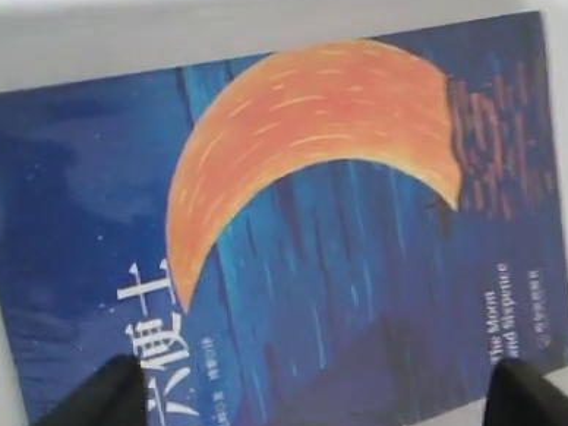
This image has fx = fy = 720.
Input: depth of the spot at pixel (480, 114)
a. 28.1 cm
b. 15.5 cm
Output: a.
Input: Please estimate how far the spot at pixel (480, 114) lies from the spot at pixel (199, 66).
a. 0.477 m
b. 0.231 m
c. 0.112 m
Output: c.
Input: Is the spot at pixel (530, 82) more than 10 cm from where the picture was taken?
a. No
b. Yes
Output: b.
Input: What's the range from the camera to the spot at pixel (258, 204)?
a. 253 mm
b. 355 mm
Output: a.
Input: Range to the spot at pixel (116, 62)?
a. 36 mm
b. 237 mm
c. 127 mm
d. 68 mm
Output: b.
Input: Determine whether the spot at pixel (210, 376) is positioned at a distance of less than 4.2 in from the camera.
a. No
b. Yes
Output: a.
